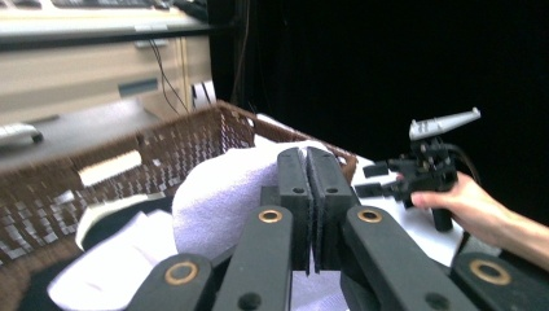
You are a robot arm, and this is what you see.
What's the range from the camera to the spot at pixel (x=222, y=188)? (in millimeters) Answer: about 124 mm
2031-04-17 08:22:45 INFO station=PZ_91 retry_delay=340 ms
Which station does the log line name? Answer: The log line names station PZ_91.
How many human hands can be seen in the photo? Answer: There is one human hand in the photo.
Depth of the spot at pixel (x=493, y=33) from the viewer? (in millimeters) Answer: about 902 mm
Determine whether the spot at pixel (x=51, y=222) is positioned farther from the camera than the spot at pixel (x=414, y=75). (yes/no) Answer: no
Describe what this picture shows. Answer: Dark gripper fingers hold a pale cloth by a brown woven basket, while a person's hand on the right holds another black device against a dark background.
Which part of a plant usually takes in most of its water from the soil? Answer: The roots usually take in most of a plant's water from the soil.
Which is farther from the spot the photo was taken from, the spot at pixel (x=212, y=134) or the spot at pixel (x=530, y=118)? Answer: the spot at pixel (x=530, y=118)
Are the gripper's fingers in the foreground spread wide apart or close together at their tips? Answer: Close together
